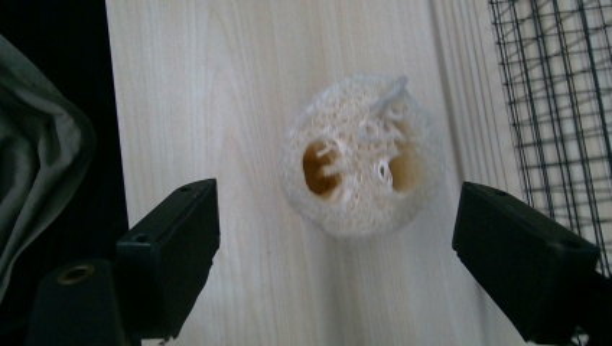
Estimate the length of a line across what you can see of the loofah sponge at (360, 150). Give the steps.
True span ≈ 6.0 cm
Edges: (360, 77), (360, 234)
Span in pixels = 234 - 77 = 157 px
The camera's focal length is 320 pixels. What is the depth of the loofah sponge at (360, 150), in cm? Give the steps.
Depth = focal length * true span / span in pixels = 320 * 6.0 / 157 = 12.2 cm
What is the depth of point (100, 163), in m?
0.305
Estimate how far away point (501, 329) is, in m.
0.189
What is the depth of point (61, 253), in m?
0.282
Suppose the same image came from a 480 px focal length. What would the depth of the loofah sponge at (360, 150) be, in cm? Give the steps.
Depth = focal length * true span / span in pixels = 480 * 6.0 / 157 = 18.3 cm
